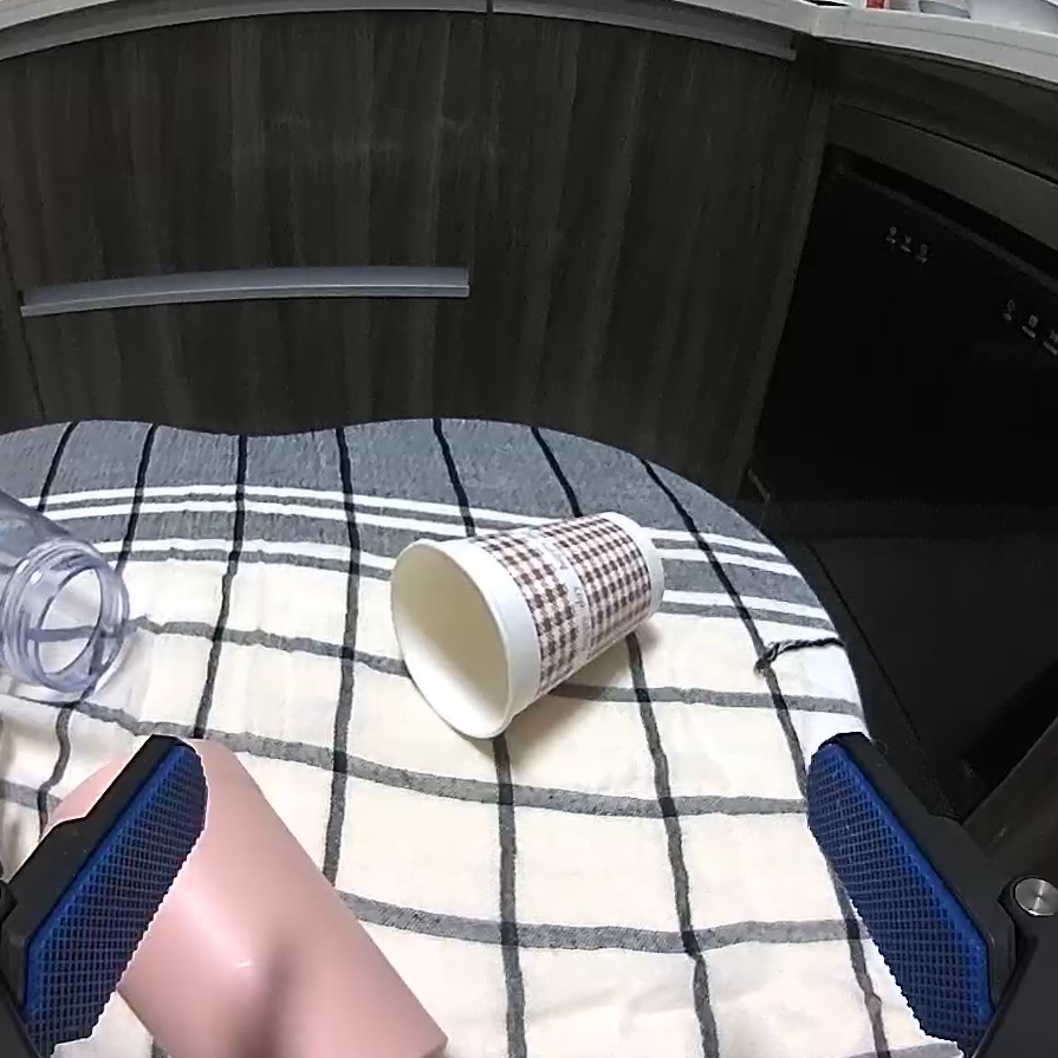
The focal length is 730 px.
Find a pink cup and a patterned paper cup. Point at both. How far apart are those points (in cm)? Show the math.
Pink cup: pixel (254, 977), depth ≈ 13.8 cm
Patterned paper cup: pixel (504, 614), depth ≈ 23.4 cm
Difference in the image plane ≈ 9.5 cm
Depth difference = 23.4 − 13.8 = 9.6 cm
Straight-line distance = √(difference in the image plane² + depth difference²) = √(9.5² + 9.6²) = 13.5 cm
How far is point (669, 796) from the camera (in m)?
0.254
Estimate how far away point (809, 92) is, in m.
0.702
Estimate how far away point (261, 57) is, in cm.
63.5
